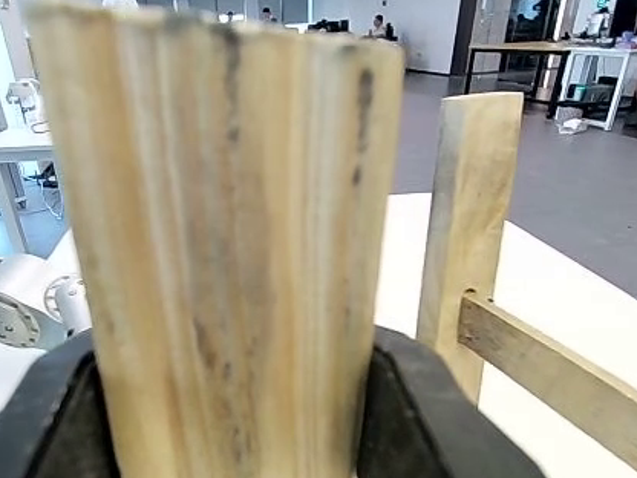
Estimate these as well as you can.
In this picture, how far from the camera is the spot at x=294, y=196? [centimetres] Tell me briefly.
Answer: Roughly 6.3 cm.
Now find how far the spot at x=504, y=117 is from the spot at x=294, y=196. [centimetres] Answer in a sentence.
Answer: I'd say 18.2 cm.
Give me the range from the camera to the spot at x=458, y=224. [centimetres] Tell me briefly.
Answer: 22.3 cm.
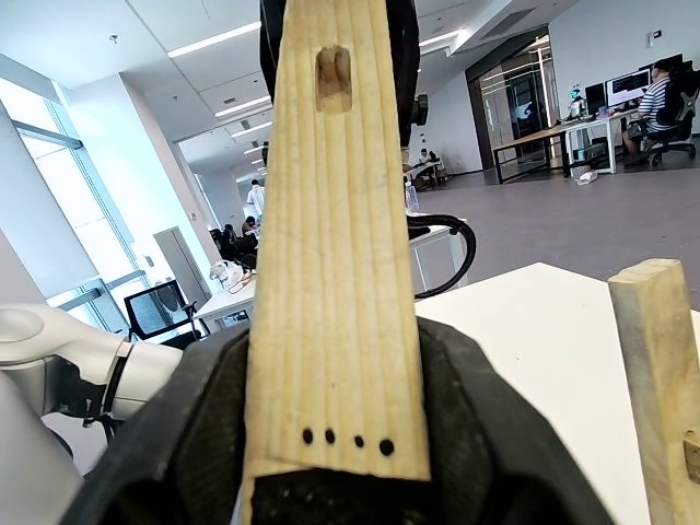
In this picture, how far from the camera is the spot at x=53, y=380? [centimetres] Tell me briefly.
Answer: Roughly 27.7 cm.
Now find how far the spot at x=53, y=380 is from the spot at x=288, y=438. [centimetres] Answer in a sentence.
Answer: I'd say 31.3 cm.
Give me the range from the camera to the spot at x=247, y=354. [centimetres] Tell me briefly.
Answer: 7.9 cm.
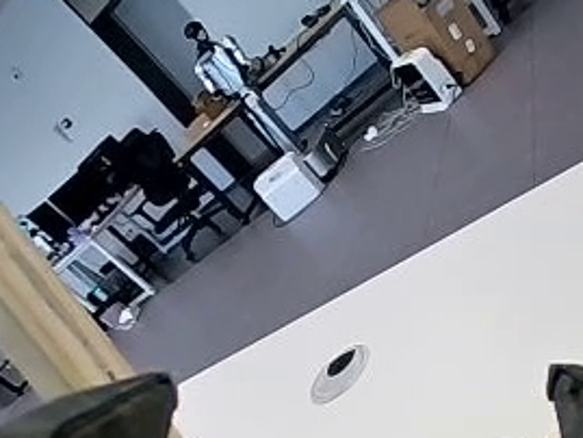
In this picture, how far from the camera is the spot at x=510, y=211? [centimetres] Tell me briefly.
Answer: Roughly 49.7 cm.
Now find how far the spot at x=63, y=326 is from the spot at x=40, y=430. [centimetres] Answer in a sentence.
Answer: I'd say 21.3 cm.
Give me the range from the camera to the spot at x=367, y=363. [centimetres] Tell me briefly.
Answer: 49.2 cm.
